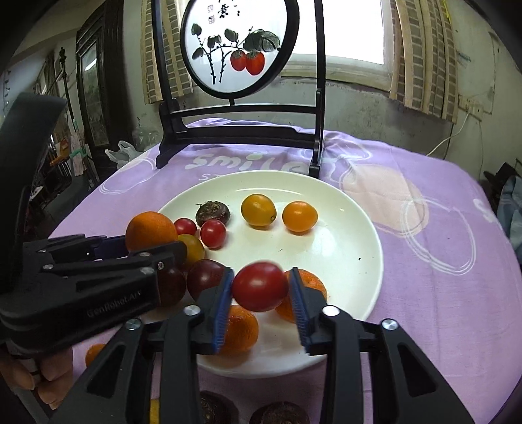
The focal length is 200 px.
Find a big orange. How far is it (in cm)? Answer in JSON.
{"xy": [152, 230], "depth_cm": 13.7}
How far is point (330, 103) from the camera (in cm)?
77.8
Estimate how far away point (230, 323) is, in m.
0.120
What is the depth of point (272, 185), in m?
0.276
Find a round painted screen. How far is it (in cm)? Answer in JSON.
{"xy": [238, 130], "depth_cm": 37.9}
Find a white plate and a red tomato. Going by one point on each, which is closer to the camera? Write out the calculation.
White plate: pixel (343, 245), depth: about 20.5 cm
Red tomato: pixel (260, 286), depth: about 9.8 cm
Compare the depths: 9.8 < 20.5
Closer to the camera: red tomato
